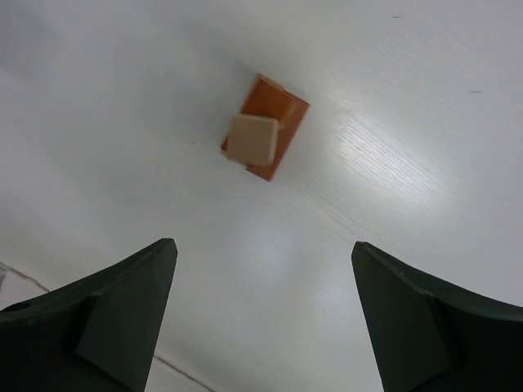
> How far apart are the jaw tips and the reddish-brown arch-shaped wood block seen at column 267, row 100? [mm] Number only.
125
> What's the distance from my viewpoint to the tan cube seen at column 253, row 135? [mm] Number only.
213
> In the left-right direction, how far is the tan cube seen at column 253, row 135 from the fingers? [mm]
left: 5
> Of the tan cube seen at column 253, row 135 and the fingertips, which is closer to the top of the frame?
the tan cube seen at column 253, row 135
